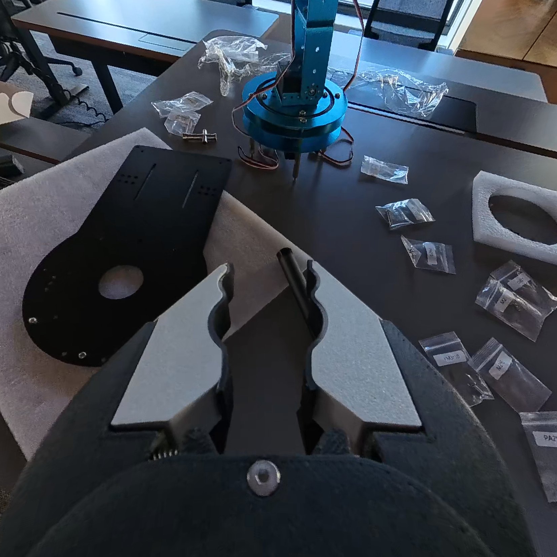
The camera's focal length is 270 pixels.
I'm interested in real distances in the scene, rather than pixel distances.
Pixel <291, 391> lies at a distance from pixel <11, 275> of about 28 cm.
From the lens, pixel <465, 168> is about 40 cm away.
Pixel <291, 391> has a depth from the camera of 22 cm.
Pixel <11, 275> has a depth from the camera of 25 cm.
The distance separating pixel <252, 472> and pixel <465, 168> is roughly 48 cm.
